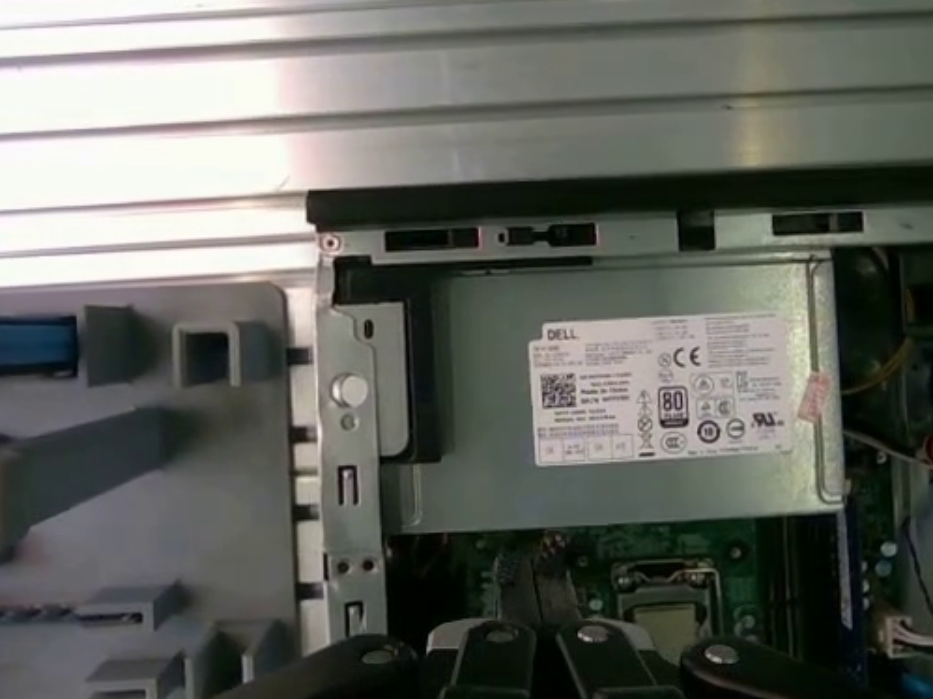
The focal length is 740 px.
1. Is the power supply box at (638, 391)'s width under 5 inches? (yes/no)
Yes
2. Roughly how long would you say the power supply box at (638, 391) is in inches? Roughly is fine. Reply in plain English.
The actual length of the power supply box at (638, 391) is close to 4 inches.
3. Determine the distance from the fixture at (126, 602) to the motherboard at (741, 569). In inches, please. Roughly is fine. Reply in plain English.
The Euclidean distance from the fixture at (126, 602) to the motherboard at (741, 569) measures 12 inches.
